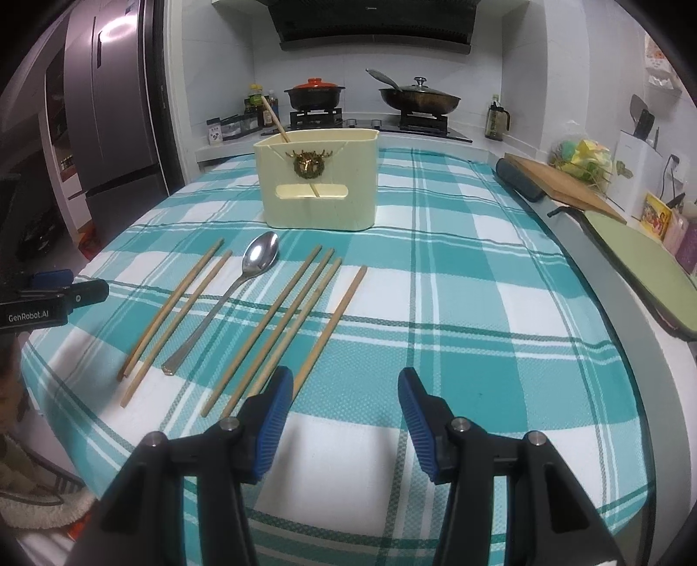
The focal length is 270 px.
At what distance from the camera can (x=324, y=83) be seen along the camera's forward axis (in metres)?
0.797

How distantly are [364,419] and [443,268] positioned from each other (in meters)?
0.194

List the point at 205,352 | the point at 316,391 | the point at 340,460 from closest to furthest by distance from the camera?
the point at 340,460 → the point at 316,391 → the point at 205,352

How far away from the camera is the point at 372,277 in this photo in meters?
0.278

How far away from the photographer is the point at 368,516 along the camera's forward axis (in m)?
0.117

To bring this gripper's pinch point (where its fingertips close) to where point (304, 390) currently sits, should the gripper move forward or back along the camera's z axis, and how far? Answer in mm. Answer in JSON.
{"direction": "forward", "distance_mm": 56}

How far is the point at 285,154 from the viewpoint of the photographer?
0.287m

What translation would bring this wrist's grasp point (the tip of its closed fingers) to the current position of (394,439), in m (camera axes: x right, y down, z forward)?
(0.032, 0.053, 0.026)

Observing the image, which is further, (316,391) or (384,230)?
(384,230)

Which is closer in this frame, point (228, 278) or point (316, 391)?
point (316, 391)

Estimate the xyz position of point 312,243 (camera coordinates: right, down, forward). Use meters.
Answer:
(-0.039, -0.074, 0.333)

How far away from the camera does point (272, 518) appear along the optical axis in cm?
11.5

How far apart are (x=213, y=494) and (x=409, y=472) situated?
0.130 metres

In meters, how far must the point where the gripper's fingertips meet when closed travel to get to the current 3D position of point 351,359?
0.076

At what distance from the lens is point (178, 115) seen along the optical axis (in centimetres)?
63.1

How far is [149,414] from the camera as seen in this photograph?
159 millimetres

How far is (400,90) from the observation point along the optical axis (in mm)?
684

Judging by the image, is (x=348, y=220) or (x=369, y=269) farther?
(x=348, y=220)

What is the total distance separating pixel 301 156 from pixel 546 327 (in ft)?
1.095

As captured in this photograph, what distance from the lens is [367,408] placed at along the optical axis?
17.4cm

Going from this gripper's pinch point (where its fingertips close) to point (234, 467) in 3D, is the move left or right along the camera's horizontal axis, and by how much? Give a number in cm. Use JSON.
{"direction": "left", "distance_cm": 3.2}

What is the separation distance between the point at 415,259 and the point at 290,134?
290mm

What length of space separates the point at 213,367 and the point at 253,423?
0.146 meters

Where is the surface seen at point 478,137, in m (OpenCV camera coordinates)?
(0.580, -0.708, 0.888)

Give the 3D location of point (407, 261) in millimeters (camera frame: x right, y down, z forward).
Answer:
(72, -46, 298)

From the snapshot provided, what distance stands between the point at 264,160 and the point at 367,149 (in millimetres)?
131

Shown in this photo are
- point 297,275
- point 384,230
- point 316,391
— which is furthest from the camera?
point 384,230
